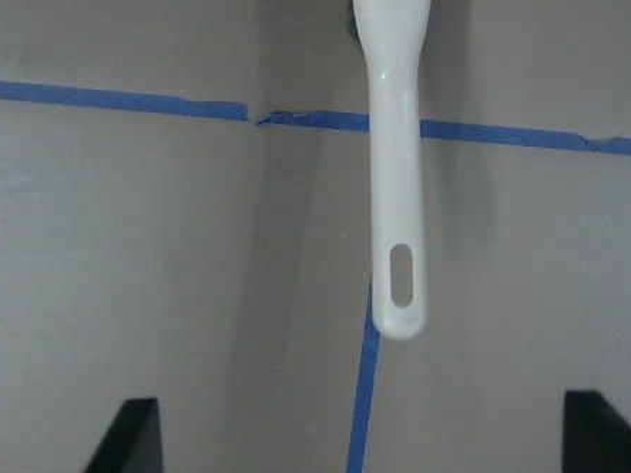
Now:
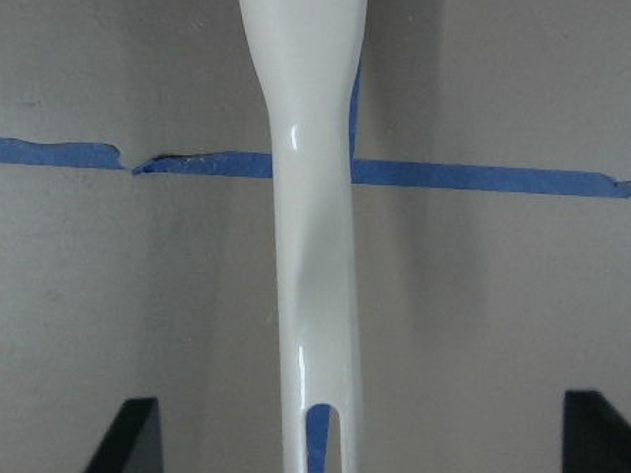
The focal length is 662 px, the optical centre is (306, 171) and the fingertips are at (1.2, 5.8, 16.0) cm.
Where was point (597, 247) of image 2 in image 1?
[575, 187]
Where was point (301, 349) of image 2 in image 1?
[388, 211]
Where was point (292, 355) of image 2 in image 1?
[382, 215]
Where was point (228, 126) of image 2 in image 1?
[323, 92]
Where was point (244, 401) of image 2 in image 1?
[322, 296]
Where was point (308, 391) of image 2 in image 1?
[392, 236]
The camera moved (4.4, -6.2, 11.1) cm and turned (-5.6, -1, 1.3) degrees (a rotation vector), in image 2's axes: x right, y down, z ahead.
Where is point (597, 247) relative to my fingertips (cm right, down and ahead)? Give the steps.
Same point in image 1: (575, 187)
Lens distortion: small
Corrected for the turn = (575, 187) rotated by (5.6, 1, -1.3) degrees = (589, 116)
Parallax in y = 116 - 247 = -131 px
Pixels from centre = 116 - 171 = -55 px
Depth = (focal length * move down - pixels from centre * move ahead) / parallax = (662 * (-6.2) - (-55) * 11.1) / (-131) = (-4104.4 - (-610.5)) / (-131) = -3493.9 / (-131) = 26.7 cm
Right of the camera = (x - centre x) * depth / focal length = (597 - 306) * 26.7 / 662 = 11.7 cm
Down from the camera = (y - centre y) * depth / focal length = (247 - 171) * 26.7 / 662 = 3.1 cm
Offset = (right, down, depth) - fingertips = (11.7, 3.1, 26.7) - (1.2, 5.8, 16.0) = (10.5, -2.7, 10.7) cm
If I closed now, would that point be between the fingertips? no
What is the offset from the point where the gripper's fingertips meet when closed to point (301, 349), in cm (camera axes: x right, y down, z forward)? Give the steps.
Same point in image 1: (388, 211)
Lens distortion: small
Corrected for the turn = (388, 211) rotated by (5.6, 1, -1.3) degrees = (400, 144)
Parallax in y = 144 - 349 = -205 px
Pixels from centre = 144 - 171 = -27 px
Depth = (focal length * move down - pixels from centre * move ahead) / parallax = (662 * (-6.2) - (-27) * 11.1) / (-205) = (-4104.4 - (-299.7)) / (-205) = -3804.7 / (-205) = 18.6 cm
Right of the camera = (x - centre x) * depth / focal length = (301 - 306) * 18.6 / 662 = -0.1 cm
Down from the camera = (y - centre y) * depth / focal length = (349 - 171) * 18.6 / 662 = 5.0 cm
Offset = (right, down, depth) - fingertips = (-0.1, 5.0, 18.6) - (1.2, 5.8, 16.0) = (-1.3, -0.8, 2.6) cm
If I closed now, would that point be between the fingertips? no
